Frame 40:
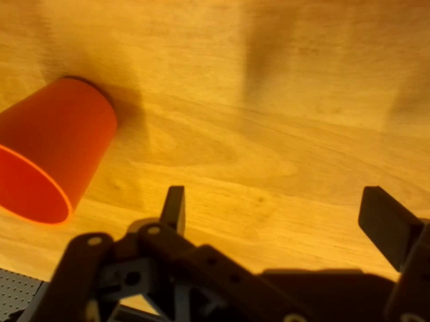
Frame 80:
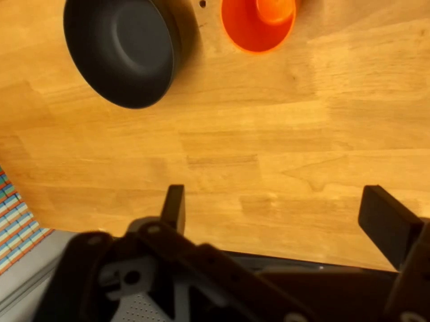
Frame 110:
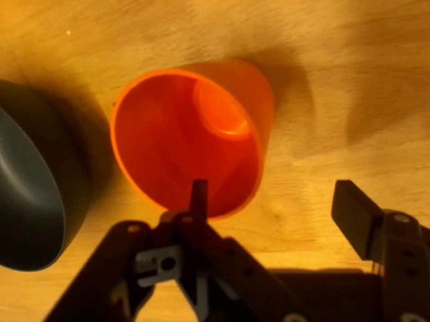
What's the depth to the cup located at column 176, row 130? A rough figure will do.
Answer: 0.21 meters
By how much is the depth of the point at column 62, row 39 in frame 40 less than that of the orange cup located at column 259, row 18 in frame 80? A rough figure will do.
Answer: 0.17 meters
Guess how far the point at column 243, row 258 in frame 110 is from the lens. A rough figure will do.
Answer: 0.09 meters
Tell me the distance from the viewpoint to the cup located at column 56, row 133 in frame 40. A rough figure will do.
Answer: 0.20 meters
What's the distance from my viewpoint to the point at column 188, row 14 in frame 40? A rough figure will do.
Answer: 0.19 meters
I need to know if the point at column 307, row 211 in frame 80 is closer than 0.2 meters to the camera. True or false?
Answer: false
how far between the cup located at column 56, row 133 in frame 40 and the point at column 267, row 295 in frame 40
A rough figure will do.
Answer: 0.17 meters
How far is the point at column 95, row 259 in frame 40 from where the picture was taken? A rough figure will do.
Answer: 0.10 meters
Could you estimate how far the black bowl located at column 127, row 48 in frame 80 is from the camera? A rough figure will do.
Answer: 0.50 meters
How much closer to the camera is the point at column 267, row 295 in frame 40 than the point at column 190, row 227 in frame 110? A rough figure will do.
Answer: 0.04 meters
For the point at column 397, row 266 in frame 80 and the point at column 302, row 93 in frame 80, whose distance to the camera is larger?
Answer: the point at column 302, row 93 in frame 80
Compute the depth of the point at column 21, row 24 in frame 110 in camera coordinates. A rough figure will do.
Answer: 0.26 meters
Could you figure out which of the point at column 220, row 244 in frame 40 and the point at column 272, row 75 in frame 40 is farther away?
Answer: the point at column 220, row 244 in frame 40
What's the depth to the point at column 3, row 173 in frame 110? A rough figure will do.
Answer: 0.33 meters
